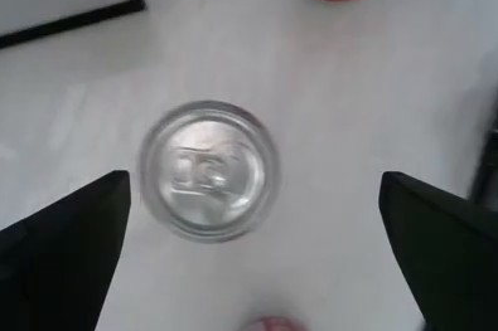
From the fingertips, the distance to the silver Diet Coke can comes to 62 mm.
